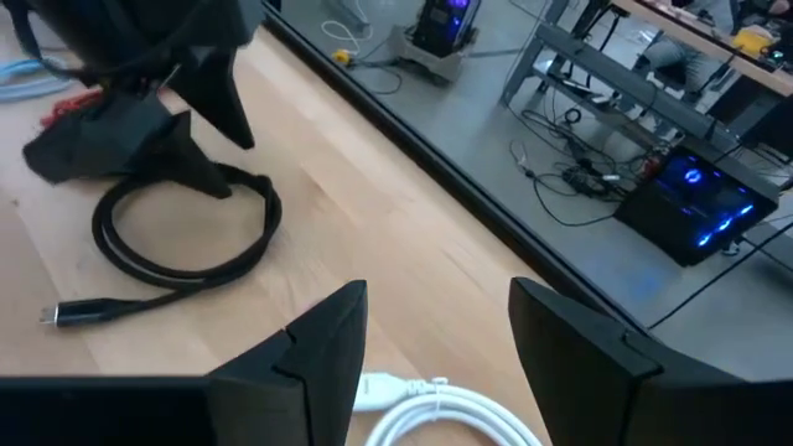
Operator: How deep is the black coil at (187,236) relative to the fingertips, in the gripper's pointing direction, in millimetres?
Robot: Approx. 159 millimetres.
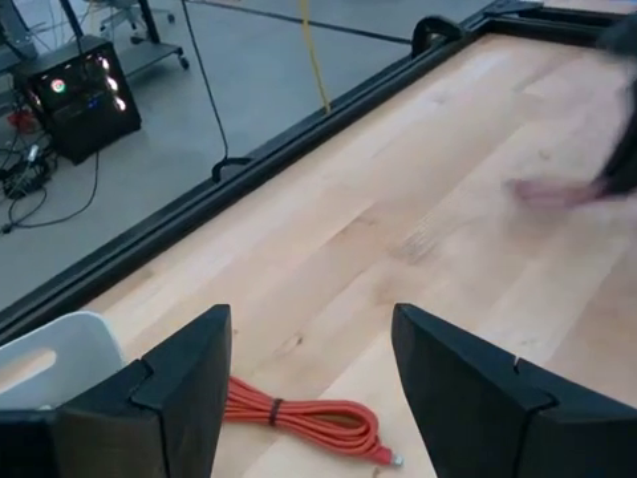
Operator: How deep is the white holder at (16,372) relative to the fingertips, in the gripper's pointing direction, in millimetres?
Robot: Approx. 135 millimetres.
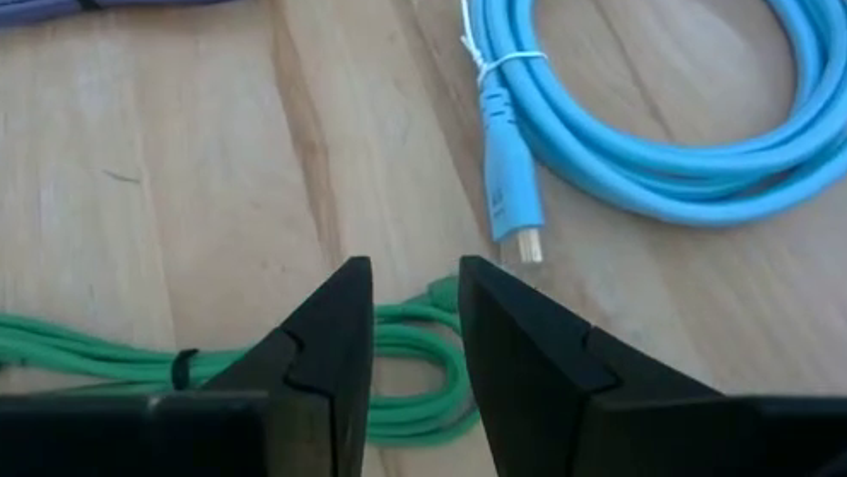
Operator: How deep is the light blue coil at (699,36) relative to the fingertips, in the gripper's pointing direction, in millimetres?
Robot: Approx. 106 millimetres.
